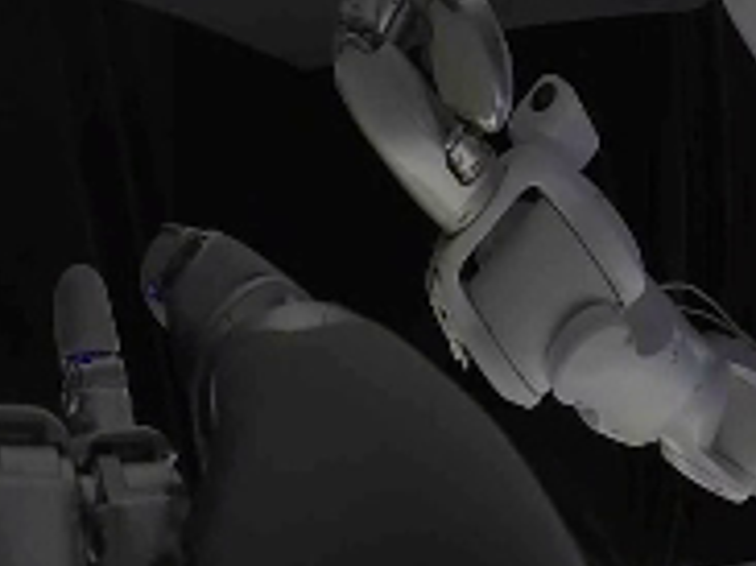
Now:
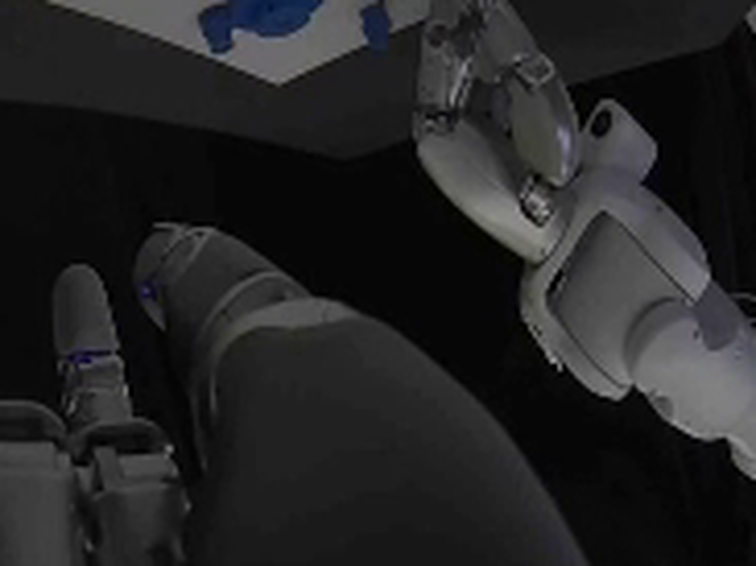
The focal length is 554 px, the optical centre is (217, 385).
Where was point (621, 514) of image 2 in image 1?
[553, 458]
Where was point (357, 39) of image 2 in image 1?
out of view
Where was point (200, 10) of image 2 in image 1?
out of view
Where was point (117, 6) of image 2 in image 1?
out of view
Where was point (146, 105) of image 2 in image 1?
out of view
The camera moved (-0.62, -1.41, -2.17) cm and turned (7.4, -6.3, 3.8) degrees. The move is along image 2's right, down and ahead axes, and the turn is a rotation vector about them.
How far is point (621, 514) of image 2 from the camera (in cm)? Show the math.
In image 1: (553, 458)
Lens distortion: too large to triangulate
Estimated depth ≈ 99.0 cm
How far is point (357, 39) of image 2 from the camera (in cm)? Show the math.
In image 1: out of view, so can't triangulate
Estimated depth ≈ 40.4 cm
